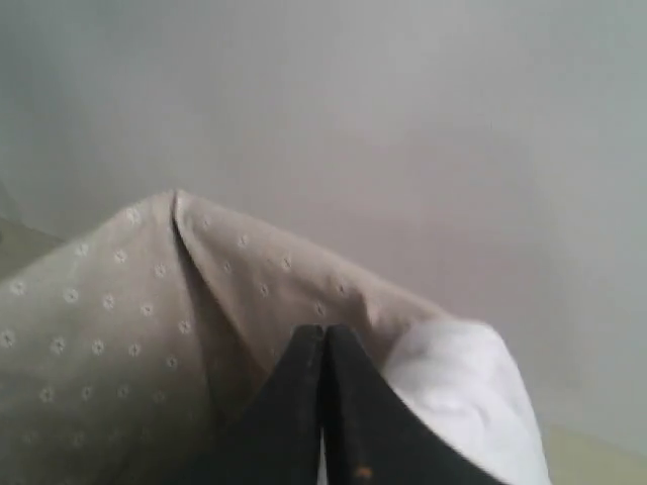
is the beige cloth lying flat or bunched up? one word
bunched

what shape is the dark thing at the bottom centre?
It's roughly triangular, narrowing towards the top.

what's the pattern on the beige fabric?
It has small white flower-like dots spaced all over it.

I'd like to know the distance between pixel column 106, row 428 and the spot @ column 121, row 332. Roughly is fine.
Approx. 86 mm.

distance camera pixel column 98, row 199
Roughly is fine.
Approx. 942 mm.

